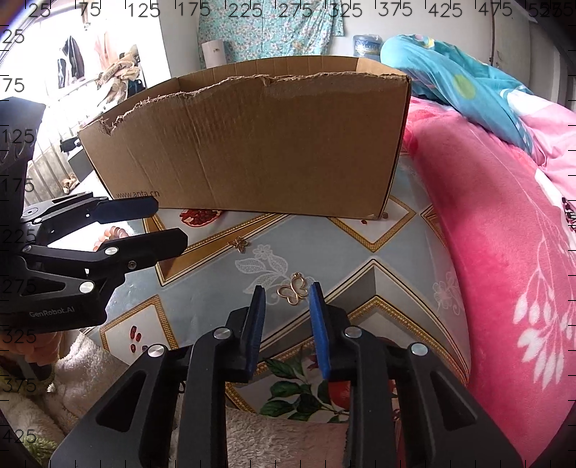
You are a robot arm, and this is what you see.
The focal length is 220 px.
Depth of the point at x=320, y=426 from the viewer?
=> 0.082 m
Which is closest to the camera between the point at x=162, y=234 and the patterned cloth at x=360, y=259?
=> the point at x=162, y=234
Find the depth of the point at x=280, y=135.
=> 0.127 m
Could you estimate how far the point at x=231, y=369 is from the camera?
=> 0.064 m
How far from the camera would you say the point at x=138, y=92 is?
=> 1.411 m
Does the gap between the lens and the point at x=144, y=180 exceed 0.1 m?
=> yes
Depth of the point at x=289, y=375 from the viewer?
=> 0.102 m
